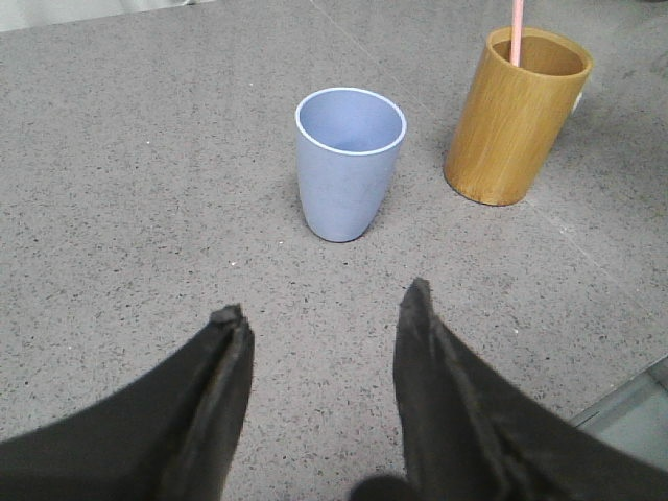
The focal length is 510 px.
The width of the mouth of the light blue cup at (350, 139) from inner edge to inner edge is 0.073 m.
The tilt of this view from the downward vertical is 40 deg.
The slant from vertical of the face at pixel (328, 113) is 7 deg.
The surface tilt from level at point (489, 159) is 90 deg.
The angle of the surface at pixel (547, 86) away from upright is 3 deg.
